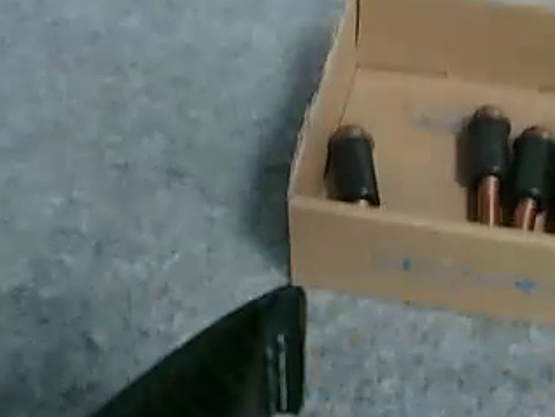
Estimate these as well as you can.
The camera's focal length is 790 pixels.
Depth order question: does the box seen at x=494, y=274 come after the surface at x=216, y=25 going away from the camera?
No.

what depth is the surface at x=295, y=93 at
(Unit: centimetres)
The camera is 41 centimetres from the surface at x=295, y=93.

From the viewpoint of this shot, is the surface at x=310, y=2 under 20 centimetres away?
No.

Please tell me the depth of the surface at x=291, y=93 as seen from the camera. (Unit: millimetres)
Close to 409 millimetres.

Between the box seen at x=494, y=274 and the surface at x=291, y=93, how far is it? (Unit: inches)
Roughly 6 inches.

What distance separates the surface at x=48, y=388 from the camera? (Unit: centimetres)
30 centimetres from the camera.

